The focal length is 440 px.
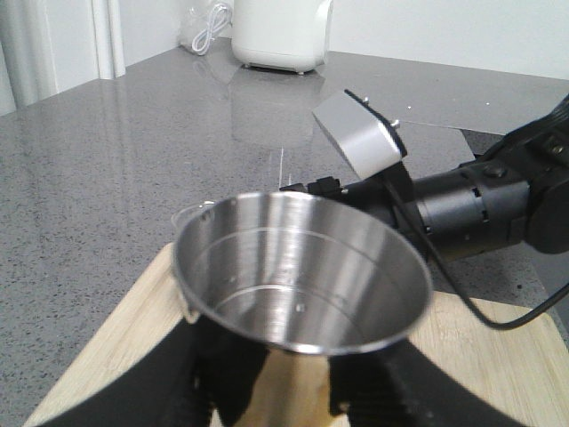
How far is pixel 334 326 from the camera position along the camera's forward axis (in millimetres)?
107

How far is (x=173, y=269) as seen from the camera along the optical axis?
82 mm

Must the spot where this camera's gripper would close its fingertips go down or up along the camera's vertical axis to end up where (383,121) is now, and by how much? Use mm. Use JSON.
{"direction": "up", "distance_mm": 69}

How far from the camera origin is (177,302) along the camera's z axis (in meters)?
0.280

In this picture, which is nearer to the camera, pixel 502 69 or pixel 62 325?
pixel 62 325

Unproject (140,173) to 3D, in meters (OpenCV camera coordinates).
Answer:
(-0.154, -0.024, 0.470)

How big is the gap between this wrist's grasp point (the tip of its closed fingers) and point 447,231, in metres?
0.168

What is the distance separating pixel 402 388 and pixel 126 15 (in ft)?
2.951

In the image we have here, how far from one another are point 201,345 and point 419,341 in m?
0.225

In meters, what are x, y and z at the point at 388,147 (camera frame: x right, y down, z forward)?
(0.051, -0.024, 0.214)

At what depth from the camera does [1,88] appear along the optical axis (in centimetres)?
57.0

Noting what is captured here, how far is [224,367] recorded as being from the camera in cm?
7.6

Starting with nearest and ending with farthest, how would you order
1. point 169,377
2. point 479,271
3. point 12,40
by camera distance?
point 169,377 → point 479,271 → point 12,40

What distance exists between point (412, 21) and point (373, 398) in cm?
126.5

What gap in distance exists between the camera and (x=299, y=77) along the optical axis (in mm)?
924

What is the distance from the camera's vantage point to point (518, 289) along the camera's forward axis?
1.172 feet

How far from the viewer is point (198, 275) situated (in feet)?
0.312

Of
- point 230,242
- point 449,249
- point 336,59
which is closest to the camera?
point 230,242

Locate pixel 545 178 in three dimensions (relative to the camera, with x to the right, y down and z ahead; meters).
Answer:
(0.151, -0.010, 0.256)

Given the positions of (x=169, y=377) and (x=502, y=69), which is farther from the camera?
(x=502, y=69)

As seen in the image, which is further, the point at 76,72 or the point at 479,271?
the point at 76,72

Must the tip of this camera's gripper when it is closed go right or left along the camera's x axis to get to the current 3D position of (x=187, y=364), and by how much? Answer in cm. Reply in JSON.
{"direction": "left", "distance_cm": 1.8}

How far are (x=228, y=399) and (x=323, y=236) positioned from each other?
0.139ft

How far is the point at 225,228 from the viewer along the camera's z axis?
0.101 metres

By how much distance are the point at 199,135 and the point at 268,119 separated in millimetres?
128

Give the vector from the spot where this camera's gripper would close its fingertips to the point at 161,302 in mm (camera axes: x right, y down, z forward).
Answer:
(-78, 35, 162)
